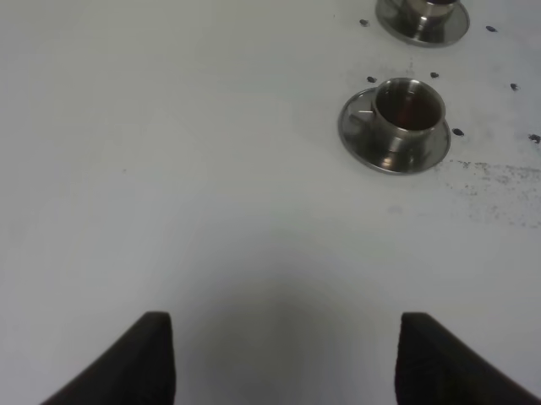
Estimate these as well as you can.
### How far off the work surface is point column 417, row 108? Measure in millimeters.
roughly 47 mm

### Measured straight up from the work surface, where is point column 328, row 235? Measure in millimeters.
roughly 0 mm

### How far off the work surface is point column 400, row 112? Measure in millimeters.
roughly 44 mm

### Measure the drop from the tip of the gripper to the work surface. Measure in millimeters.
roughly 222 mm

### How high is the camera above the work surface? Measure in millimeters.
roughly 342 mm

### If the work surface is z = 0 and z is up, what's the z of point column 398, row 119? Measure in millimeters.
roughly 44 mm

